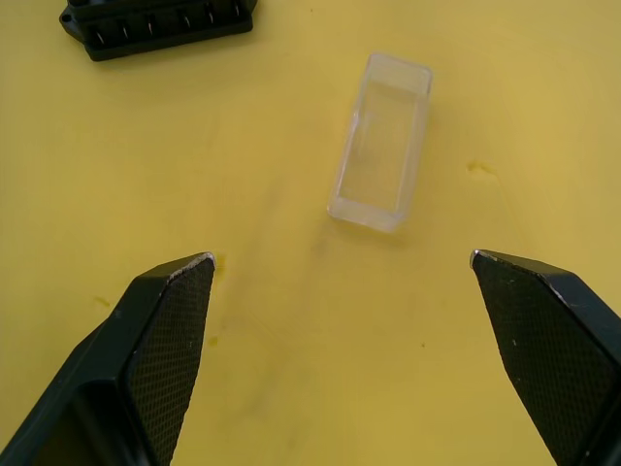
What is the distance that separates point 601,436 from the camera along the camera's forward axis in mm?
61

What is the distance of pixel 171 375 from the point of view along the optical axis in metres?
0.07

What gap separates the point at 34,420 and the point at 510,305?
90mm

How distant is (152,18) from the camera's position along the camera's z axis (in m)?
0.20

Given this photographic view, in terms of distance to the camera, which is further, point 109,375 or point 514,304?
point 514,304

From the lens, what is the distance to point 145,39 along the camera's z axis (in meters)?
0.20

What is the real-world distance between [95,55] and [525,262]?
0.732 feet

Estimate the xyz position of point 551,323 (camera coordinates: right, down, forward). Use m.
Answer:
(0.045, 0.017, 0.070)

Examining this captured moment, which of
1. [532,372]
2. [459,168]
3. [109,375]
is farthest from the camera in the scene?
[459,168]

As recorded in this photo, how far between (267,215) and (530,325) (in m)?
0.13

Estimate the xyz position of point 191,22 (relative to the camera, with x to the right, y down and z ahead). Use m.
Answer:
(-0.063, -0.114, 0.204)

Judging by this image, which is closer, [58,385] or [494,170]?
[58,385]

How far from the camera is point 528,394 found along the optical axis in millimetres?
78

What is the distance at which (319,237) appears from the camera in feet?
0.60

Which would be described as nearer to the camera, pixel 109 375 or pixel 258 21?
pixel 109 375

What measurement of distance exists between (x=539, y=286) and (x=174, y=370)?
7.2cm

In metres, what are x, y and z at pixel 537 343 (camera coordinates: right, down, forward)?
(0.045, 0.022, 0.075)

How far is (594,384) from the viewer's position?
0.200ft

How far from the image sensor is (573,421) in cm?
6.5

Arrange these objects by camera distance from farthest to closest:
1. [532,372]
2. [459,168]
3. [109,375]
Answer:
[459,168], [532,372], [109,375]

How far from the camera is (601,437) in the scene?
61 millimetres

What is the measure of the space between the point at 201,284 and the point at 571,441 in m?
0.08
